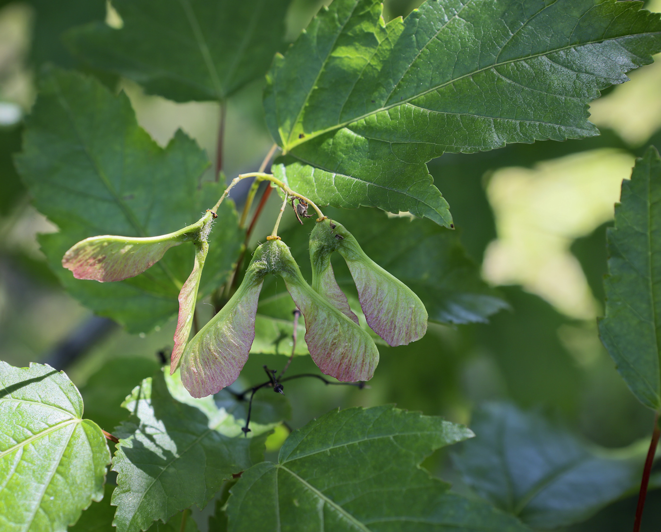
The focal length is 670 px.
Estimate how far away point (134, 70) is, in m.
0.17
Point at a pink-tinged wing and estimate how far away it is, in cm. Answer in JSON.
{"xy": [187, 305], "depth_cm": 9.9}
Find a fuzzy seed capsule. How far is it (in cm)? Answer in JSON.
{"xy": [369, 284], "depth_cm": 10.0}
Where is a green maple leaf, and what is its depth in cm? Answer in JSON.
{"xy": [119, 196], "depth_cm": 14.3}
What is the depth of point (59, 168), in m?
0.14
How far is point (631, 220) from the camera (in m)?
0.12
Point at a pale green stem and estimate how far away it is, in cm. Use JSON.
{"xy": [272, 179], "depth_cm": 11.0}
